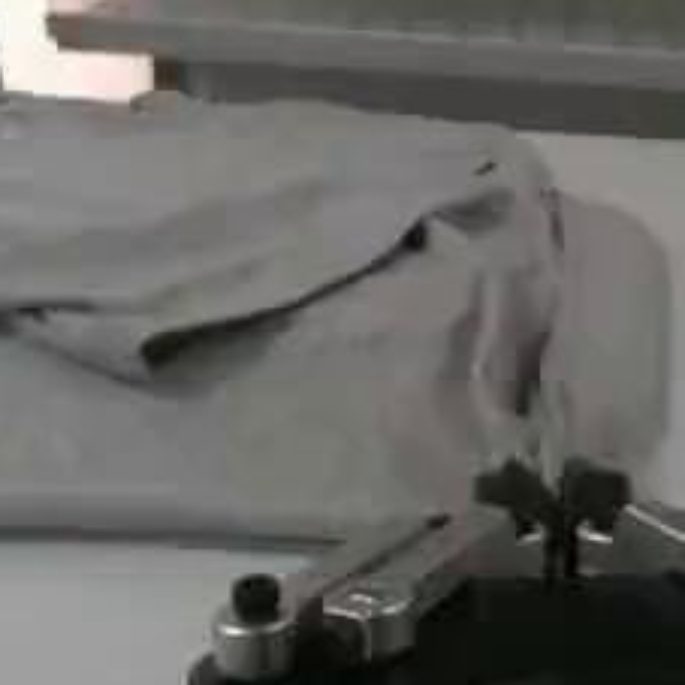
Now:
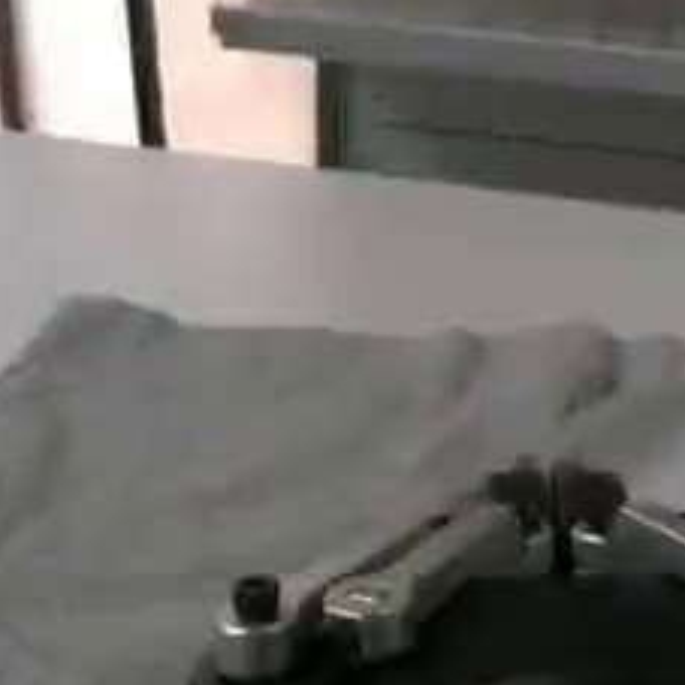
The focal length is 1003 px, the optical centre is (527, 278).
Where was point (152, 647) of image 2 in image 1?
[50, 328]
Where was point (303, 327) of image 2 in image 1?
[139, 194]
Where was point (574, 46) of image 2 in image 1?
[380, 37]
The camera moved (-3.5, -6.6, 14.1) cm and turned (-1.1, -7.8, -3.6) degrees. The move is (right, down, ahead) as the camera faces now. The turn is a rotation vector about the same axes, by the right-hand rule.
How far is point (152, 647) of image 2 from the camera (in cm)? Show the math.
In image 1: (50, 328)
Lens distortion: small
Without the rotation = (50, 328) rotated by (1.1, 7.8, 3.6) degrees = (207, 282)
Disparity in y = 282 - 647 = -365 px
Pixels from centre = 282 - 278 = 4 px
Depth = (focal length × move down - pixels from centre × move ahead) / disparity = (1003 × (-6.6) - 4 × 14.1) / (-365) = (-6619.8 - 56.4) / (-365) = -6676.2 / (-365) = 18.3 cm
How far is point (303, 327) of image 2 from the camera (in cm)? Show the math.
In image 1: (139, 194)
Lens distortion: small
Without the rotation = (139, 194) rotated by (1.1, 7.8, 3.6) degrees = (295, 159)
Disparity in y = 159 - 327 = -168 px
Pixels from centre = 159 - 278 = -119 px
Depth = (focal length × move down - pixels from centre × move ahead) / disparity = (1003 × (-6.6) - (-119) × 14.1) / (-168) = (-6619.8 - (-1677.9)) / (-168) = -4941.9 / (-168) = 29.4 cm
